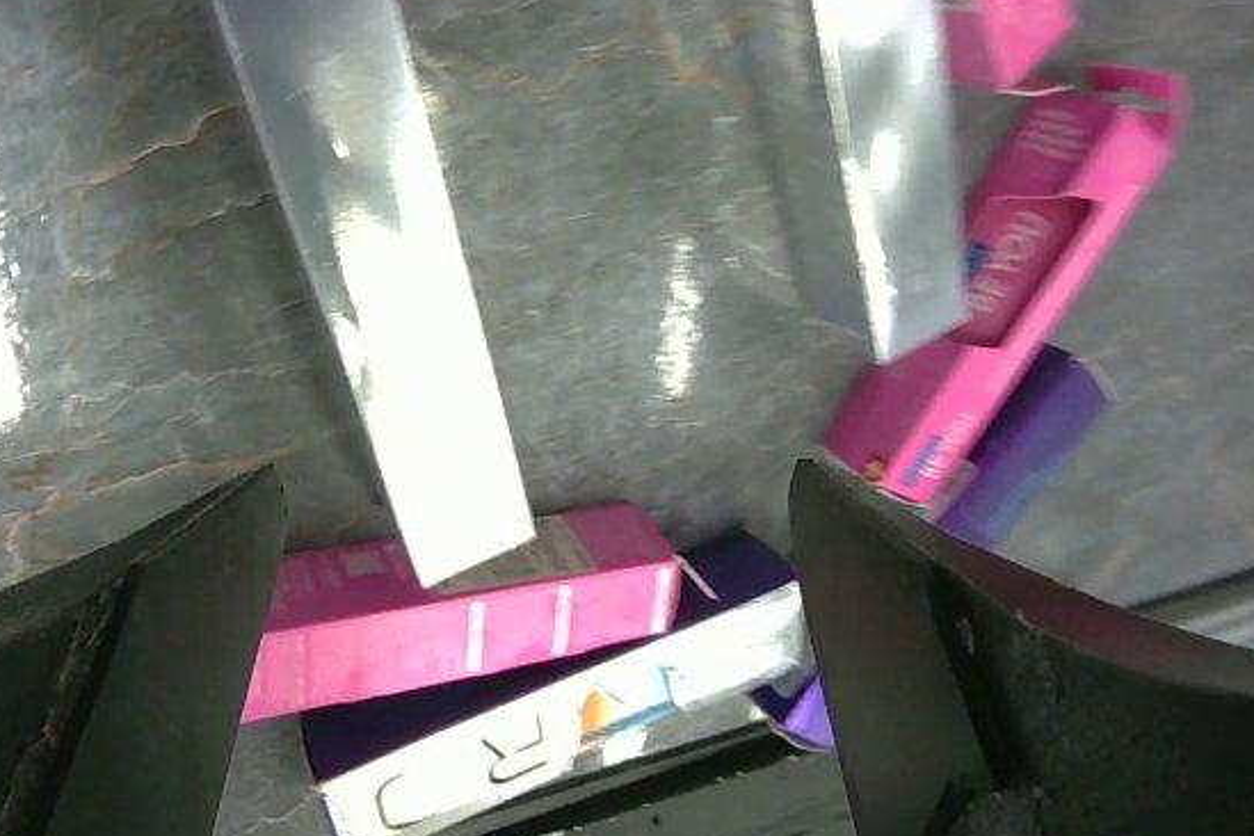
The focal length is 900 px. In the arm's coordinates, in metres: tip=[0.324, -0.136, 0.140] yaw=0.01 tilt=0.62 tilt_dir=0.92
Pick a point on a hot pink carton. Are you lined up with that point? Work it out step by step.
Hot pink carton: pixel (1083, 156)
Where the gripper would land if lowered vertically: (402, 331)
Error right in the image ≈ 0.252 m
Error up in the image ≈ 0.023 m
Image right, in the arm's axes = (cos(yaw), sin(yaw)) = (cos(0.01), sin(0.01)) = (1.000, 0.010)
Image up, in the arm's axes = (-sin(yaw), cos(yaw)) = (-0.010, 1.000)
Move = error right × image right + error up × image up = 0.252 × (1.000, 0.010) + 0.023 × (-0.010, 1.000) = (0.252, 0.026) m
New position = tip + move = (0.324, -0.136) + (0.252, 0.026) = (0.576, -0.110) m
Distance to move = √(0.252² + 0.026²) = 0.253 m
Lined up (within 0.02 m)? 0.253 ≥ 0.02, so no
